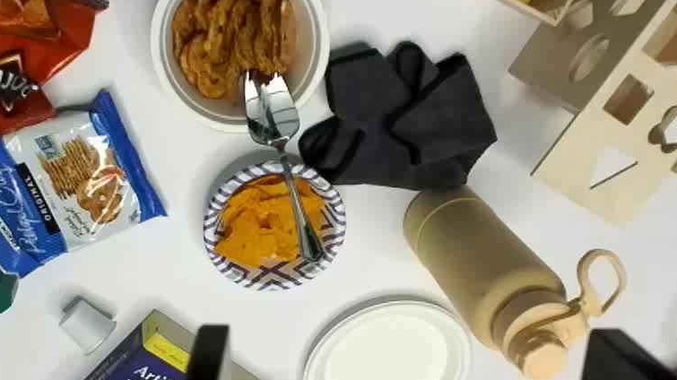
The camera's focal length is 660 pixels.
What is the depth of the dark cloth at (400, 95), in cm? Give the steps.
Real size ≈ 14.3 cm
Opposite edges: (394, 187), (404, 42)
Size in pixels = √((404 − 394)² + (187 − 42)²) = 145 px
Distance from the camera = focal length × real size / size in pixels = 660 × 14.3 / 145 = 65.1 cm
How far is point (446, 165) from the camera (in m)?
0.68
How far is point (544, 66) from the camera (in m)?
0.63
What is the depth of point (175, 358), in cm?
74.7
